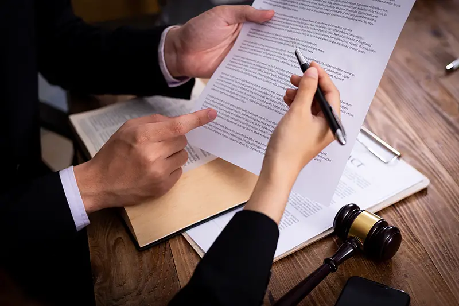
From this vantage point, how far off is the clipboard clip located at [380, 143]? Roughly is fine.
0.86 metres.
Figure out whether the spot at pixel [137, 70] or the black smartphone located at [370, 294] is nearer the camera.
The black smartphone located at [370, 294].
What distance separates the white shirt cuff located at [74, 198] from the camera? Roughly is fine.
0.77 metres.
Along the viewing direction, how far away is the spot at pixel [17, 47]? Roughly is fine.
0.90 metres.
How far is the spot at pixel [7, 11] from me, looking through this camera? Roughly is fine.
0.88 metres.
